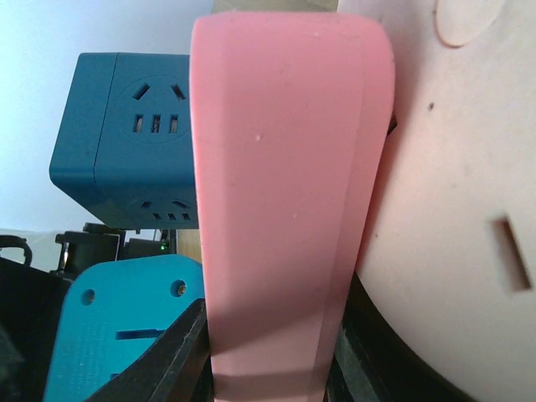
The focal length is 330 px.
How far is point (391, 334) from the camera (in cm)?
6.3
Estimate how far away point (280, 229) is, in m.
0.060
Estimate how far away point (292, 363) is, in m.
0.079
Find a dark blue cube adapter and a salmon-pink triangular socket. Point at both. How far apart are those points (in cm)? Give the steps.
Dark blue cube adapter: at (121, 161), depth ≈ 10.9 cm
Salmon-pink triangular socket: at (291, 90), depth ≈ 4.8 cm
Difference across the image ≈ 5.2 cm
Depth difference = 10.9 − 4.8 = 6.1 cm
Total distance = √(difference across the image² + depth difference²) = √(5.2² + 6.1²) = 8.0 cm
